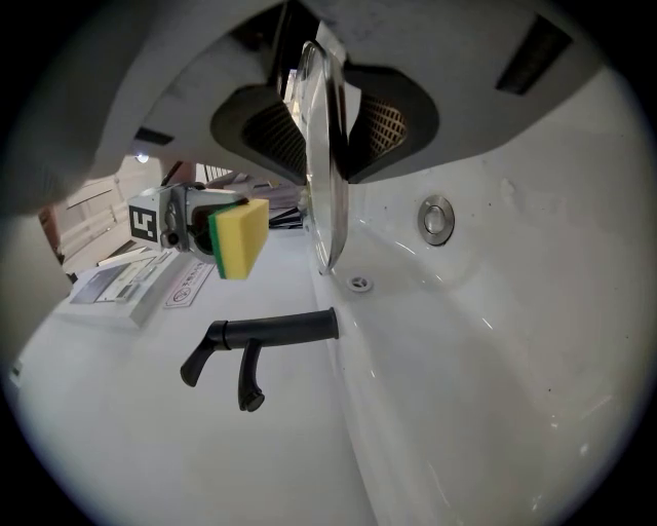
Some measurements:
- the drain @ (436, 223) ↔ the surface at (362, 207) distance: 0.19 metres
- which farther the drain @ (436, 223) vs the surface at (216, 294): The surface at (216, 294)
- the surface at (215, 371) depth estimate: 0.22 metres
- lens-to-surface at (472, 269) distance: 0.12 metres
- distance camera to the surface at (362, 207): 0.32 metres
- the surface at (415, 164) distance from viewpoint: 0.06 metres
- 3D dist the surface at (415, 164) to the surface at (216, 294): 0.51 metres
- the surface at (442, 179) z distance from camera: 0.14 metres
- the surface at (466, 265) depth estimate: 0.13 metres
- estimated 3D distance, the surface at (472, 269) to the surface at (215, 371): 0.42 metres
